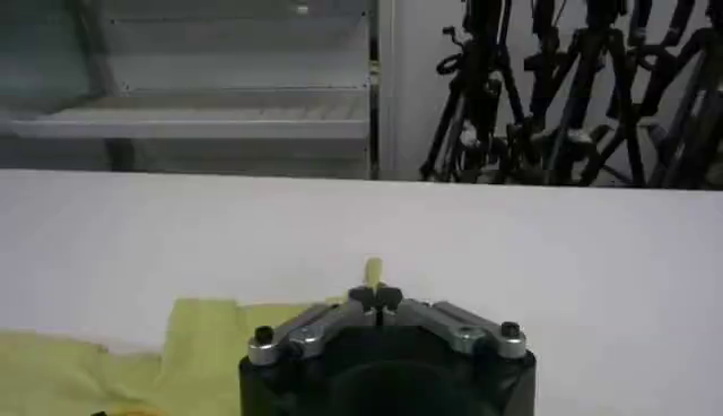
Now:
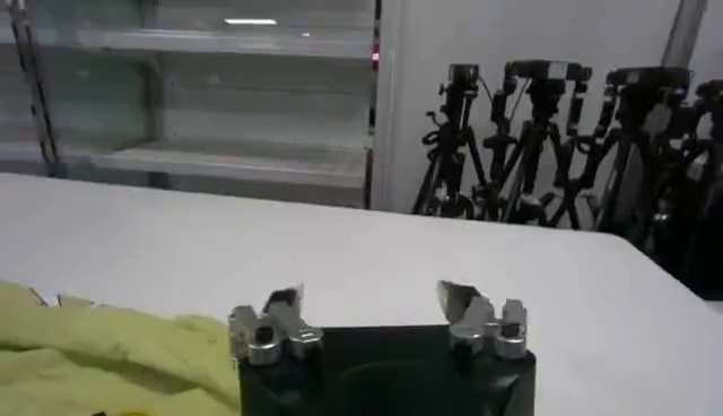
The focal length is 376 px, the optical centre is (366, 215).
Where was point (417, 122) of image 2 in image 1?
[427, 47]
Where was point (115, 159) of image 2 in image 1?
[47, 126]
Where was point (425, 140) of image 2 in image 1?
[440, 68]
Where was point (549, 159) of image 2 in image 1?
[606, 81]
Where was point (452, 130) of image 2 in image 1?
[482, 50]
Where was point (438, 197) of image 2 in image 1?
[464, 141]
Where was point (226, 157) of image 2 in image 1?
[189, 111]
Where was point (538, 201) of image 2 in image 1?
[588, 138]
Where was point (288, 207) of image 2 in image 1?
[258, 186]
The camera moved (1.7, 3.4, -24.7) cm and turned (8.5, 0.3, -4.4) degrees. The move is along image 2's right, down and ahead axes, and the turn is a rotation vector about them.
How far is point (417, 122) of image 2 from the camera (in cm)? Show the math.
In image 1: (427, 47)
Lens distortion: small
Corrected for the turn = (427, 47) rotated by (-8.5, -0.3, 4.4) degrees = (432, 115)
Disparity in x = 432 - 417 = 15 px
Pixels from centre = 432 - 366 = 66 px
Depth = (focal length * move right - pixels from centre * move ahead) / disparity = (376 * 1.7 - 66 * (-24.7)) / 15 = (639.2 - (-1630.2)) / 15 = 2269.4 / 15 = 151.3 cm
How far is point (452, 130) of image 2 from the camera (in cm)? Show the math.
In image 1: (482, 50)
Lens distortion: small
Corrected for the turn = (482, 50) rotated by (-8.5, -0.3, 4.4) degrees = (484, 122)
Disparity in x = 484 - 452 = 32 px
Pixels from centre = 484 - 366 = 118 px
Depth = (focal length * move right - pixels from centre * move ahead) / disparity = (376 * 1.7 - 118 * (-24.7)) / 32 = (639.2 - (-2914.6)) / 32 = 3553.8 / 32 = 111.1 cm
